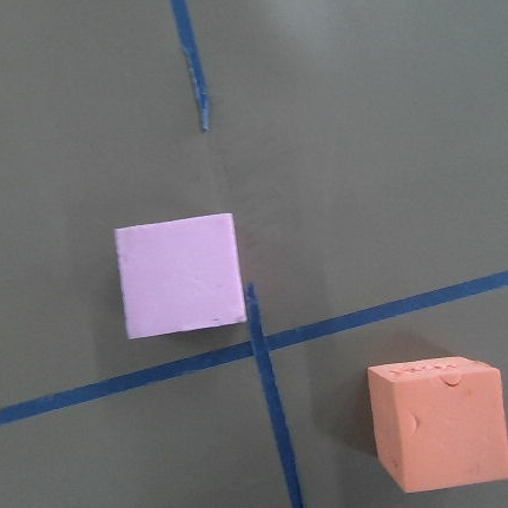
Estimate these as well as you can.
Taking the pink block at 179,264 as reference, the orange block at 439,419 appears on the right side in the photo.
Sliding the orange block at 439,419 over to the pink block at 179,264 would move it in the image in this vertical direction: up.
